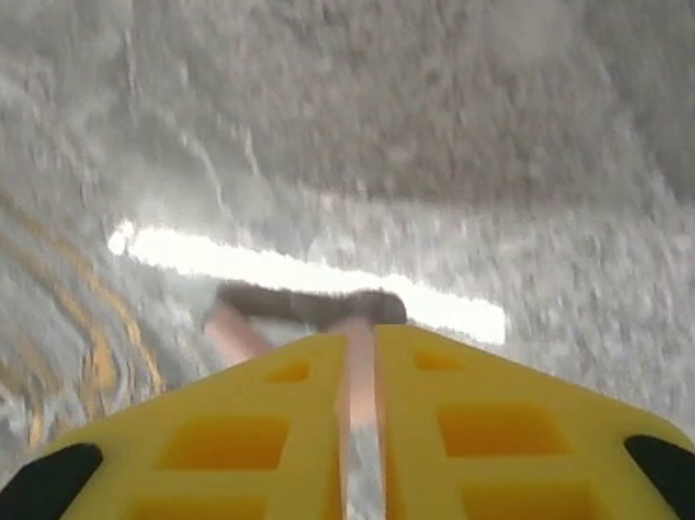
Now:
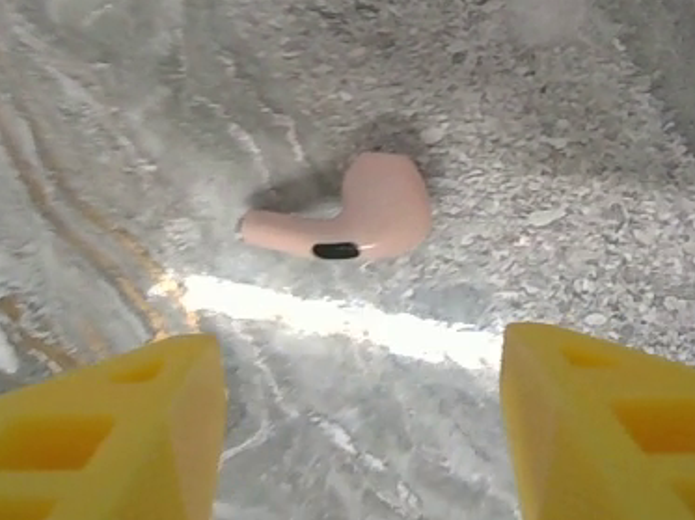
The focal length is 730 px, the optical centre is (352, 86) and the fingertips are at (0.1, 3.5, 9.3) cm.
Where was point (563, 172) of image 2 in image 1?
[536, 200]
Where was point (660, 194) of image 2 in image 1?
[635, 227]
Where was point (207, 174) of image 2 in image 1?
[155, 185]
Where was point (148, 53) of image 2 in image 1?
[93, 53]
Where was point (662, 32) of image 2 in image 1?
[651, 63]
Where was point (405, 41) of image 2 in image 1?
[376, 57]
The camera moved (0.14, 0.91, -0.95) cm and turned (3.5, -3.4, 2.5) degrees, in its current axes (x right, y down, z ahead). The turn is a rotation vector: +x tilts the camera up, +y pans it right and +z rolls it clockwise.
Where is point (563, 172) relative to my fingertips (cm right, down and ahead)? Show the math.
In image 1: (536, 200)
Lens distortion: small
With the camera's turn undone = (536, 200) rotated by (-3.5, 3.4, -2.5) degrees = (591, 239)
Disparity in y = 239 − 172 = 67 px
Pixels from centre = 239 − 86 = 153 px
Depth = (focal length × move down − pixels from centre × move ahead) / disparity = (730 × 0.91 − 153 × (-0.95)) / 67 = (664.3 − (-145.35)) / 67 = 809.65 / 67 = 12.1 cm
Right of the camera = (x − centre x) × depth / focal length = (563 − 352) × 12.1 / 730 = 3.5 cm
Down from the camera = (y − centre y) × depth / focal length = (172 − 86) × 12.1 / 730 = 1.4 cm
From the fingertips = (right, down, depth) − fingertips = (3.5, 1.4, 12.1) − (0.1, 3.5, 9.3) = (3.4, -2.1, 2.8) cm
If I closed now, would that point be between the fingertips? no
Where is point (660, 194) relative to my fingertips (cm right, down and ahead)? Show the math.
In image 1: (635, 227)
Lens distortion: small
With the camera's turn undone = (635, 227) rotated by (-3.5, 3.4, -2.5) degrees = (698, 264)
Disparity in y = 264 − 194 = 70 px
Pixels from centre = 264 − 86 = 178 px
Depth = (focal length × move down − pixels from centre × move ahead) / disparity = (730 × 0.91 − 178 × (-0.95)) / 70 = (664.3 − (-169.1)) / 70 = 833.4 / 70 = 11.9 cm
Right of the camera = (x − centre x) × depth / focal length = (660 − 352) × 11.9 / 730 = 5.0 cm
Down from the camera = (y − centre y) × depth / focal length = (194 − 86) × 11.9 / 730 = 1.8 cm
From the fingertips = (right, down, depth) − fingertips = (5.0, 1.8, 11.9) − (0.1, 3.5, 9.3) = (4.9, -1.7, 2.6) cm
If I closed now, would that point be between the fingertips? no
